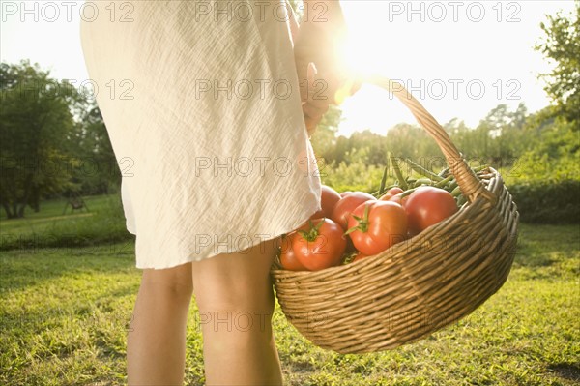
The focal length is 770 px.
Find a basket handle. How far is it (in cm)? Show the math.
Position in the image: (440, 137)
Endpoints: (376, 74), (492, 203)
Size in pixels = √((492 - 376)² + (203 - 74)²) = 173 px
True size ≈ 24.6 cm
Distance from the camera = focal length · true size / size in pixels = 770 · 24.6 / 173 = 109.5 cm
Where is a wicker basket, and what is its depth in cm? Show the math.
Position in the image: (410, 266)
Endpoints: (313, 341), (507, 191)
Size in pixels = √((507 - 313)² + (341 - 191)²) = 245 px
True size ≈ 33.8 cm
Distance from the camera = focal length · true size / size in pixels = 770 · 33.8 / 245 = 106.2 cm
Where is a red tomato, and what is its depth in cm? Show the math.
Position in the image: (377, 226)
Endpoints: (351, 238), (405, 213)
Size in pixels = √((405 - 351)² + (238 - 213)²) = 60 px
True size ≈ 8.5 cm
Distance from the camera = focal length · true size / size in pixels = 770 · 8.5 / 60 = 109.1 cm
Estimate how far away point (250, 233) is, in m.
1.003
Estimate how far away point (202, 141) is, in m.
0.998
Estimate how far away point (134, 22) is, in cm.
101.0
